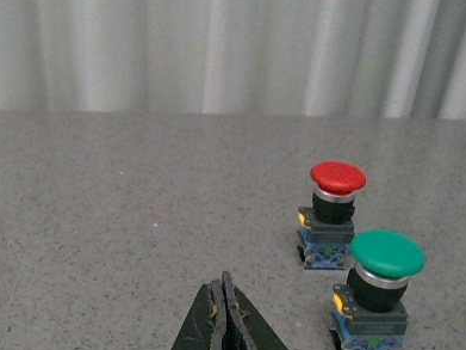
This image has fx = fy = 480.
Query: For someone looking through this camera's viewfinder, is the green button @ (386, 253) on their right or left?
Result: Right
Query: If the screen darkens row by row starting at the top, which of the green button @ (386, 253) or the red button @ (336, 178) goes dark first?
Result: The red button
